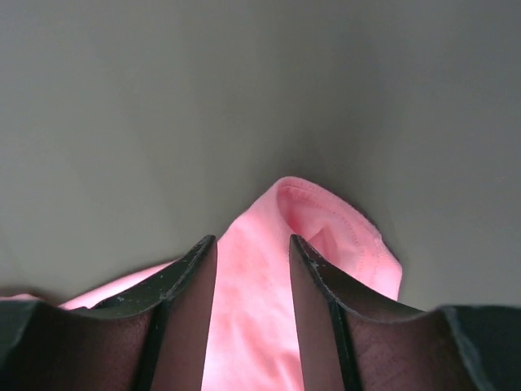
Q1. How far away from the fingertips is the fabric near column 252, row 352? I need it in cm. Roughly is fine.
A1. 10 cm.

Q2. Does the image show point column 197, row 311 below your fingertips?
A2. Yes.

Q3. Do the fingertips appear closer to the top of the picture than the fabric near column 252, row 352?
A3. Yes.

